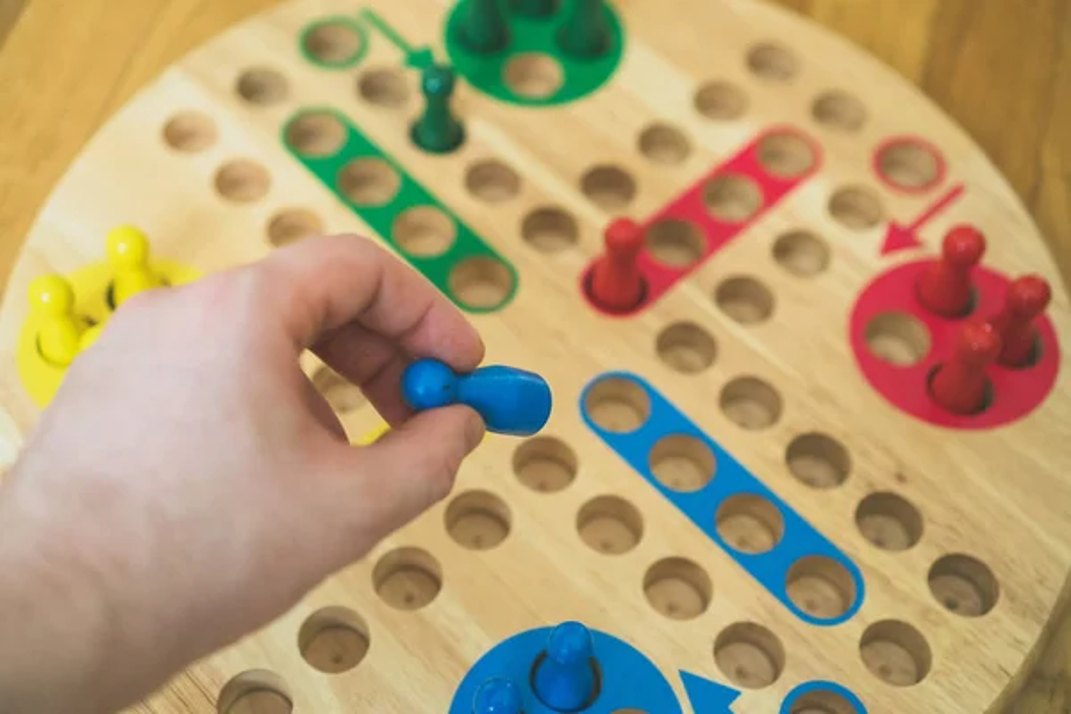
Prompt: With the gripper opened to 30 millimeters, will the green pawn at x=438, y=113 fit between the fingers? Write 1 for yes and 0 for no.
Response: 1

Prompt: Work out how far the green pawn at x=438, y=113 is from the camera's viewpoint. Use millimeters.
Response: 676 millimeters.

Prompt: Does the blue pawn at x=482, y=395 measure less than 30 millimeters from side to side? Write 1 for yes and 0 for no.
Response: 1

Prompt: Out of the blue pawn at x=482, y=395 and the red pawn at x=966, y=370, which is closer in?
Response: The blue pawn.

